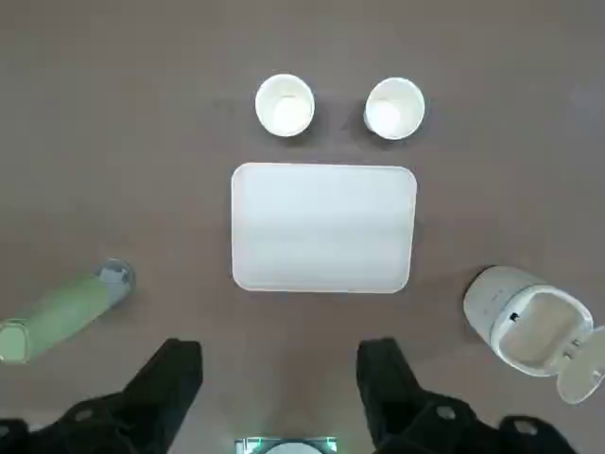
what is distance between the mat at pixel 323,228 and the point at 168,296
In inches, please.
11.8 inches
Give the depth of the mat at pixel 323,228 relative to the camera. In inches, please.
24.3 inches
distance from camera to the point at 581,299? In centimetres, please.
65.0 centimetres
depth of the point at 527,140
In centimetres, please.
59.5 centimetres
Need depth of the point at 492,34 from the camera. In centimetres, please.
56.4 centimetres
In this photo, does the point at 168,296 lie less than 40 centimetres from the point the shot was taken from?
no
